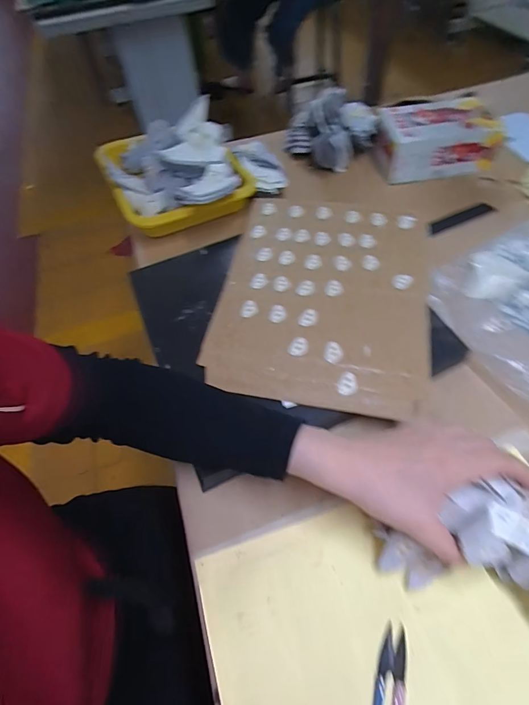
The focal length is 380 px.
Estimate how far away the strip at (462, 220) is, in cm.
54.6
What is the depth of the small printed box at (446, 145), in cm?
59.3
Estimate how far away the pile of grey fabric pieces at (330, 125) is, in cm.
63.7
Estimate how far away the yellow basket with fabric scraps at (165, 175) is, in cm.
57.6
